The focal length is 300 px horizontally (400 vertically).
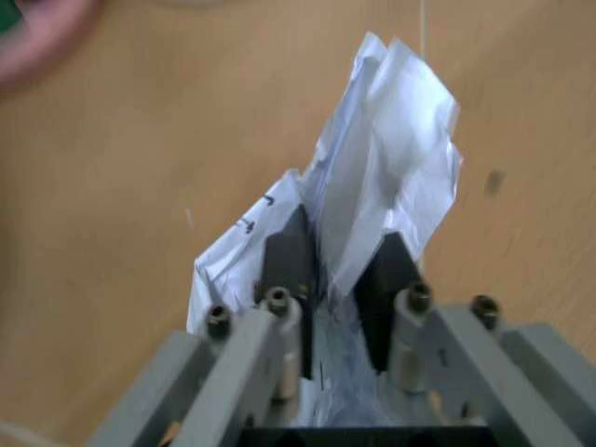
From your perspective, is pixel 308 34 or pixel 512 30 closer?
pixel 512 30

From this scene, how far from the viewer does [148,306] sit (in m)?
0.195

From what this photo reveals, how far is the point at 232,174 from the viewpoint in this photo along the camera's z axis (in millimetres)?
222

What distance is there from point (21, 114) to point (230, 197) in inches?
11.03

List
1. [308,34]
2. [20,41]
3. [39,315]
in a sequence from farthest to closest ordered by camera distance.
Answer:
[20,41], [308,34], [39,315]

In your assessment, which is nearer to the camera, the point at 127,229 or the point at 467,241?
the point at 467,241

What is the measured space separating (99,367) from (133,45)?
25.9 centimetres

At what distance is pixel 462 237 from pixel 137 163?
244mm

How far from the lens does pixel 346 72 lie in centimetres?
23.7

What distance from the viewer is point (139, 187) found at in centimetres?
23.9

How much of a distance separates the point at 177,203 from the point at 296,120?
3.96 inches

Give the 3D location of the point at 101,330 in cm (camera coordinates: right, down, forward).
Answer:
(-12.7, 5.2, 19.6)

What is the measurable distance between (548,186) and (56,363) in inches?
12.26

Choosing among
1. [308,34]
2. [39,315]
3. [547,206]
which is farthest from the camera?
[308,34]

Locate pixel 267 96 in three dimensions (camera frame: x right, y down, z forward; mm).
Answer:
(-23, -79, 246)

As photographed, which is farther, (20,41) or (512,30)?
(20,41)

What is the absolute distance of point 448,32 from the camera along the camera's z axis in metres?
0.229

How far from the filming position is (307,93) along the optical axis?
0.237 m

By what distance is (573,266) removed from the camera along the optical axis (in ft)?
0.490

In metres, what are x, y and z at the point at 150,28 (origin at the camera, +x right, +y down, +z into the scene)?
(-0.160, -0.163, 0.330)

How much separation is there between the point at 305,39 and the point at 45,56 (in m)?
0.302

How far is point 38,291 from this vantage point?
221 millimetres

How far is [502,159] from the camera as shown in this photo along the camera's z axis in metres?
0.180
